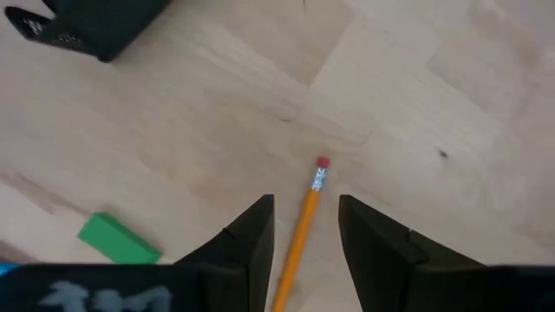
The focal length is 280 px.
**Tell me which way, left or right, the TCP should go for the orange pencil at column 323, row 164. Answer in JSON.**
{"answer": "right"}

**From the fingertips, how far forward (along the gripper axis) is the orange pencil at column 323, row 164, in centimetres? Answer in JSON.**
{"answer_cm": 6.4}

